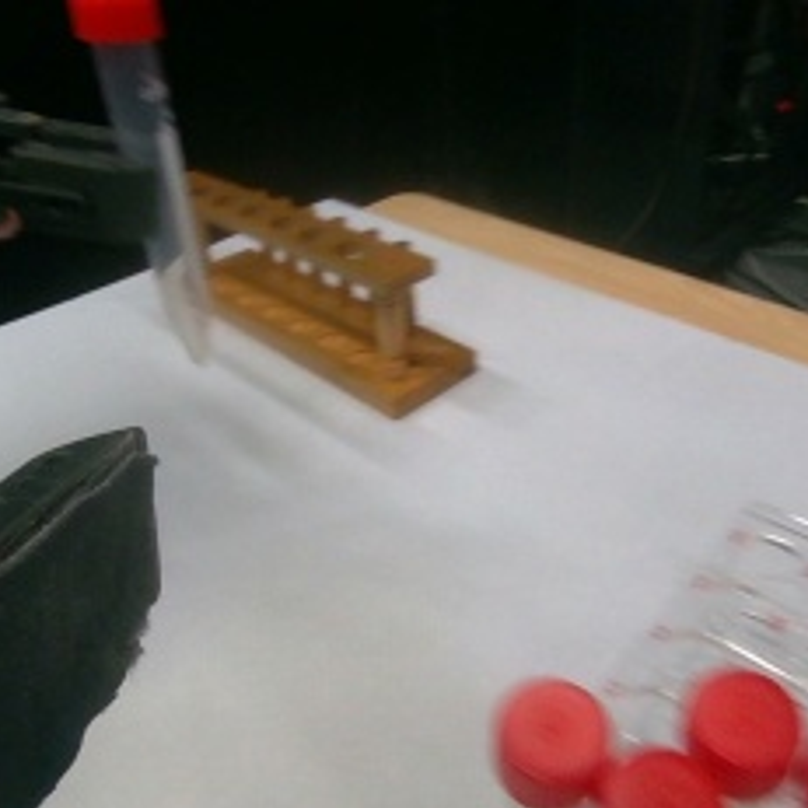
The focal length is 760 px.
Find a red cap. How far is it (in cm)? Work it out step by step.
Position in the image: (722, 750)
Edges: (704, 762), (785, 694)
Span in the image = √((785 - 704)² + (762 - 694)²) = 106 px
Actual span ≈ 2.0 cm
Distance from the camera = focal length × actual span / span in the image = 760 × 2.0 / 106 = 14.3 cm
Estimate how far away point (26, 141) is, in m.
0.22
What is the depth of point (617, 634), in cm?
29.9
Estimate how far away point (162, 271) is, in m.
0.24
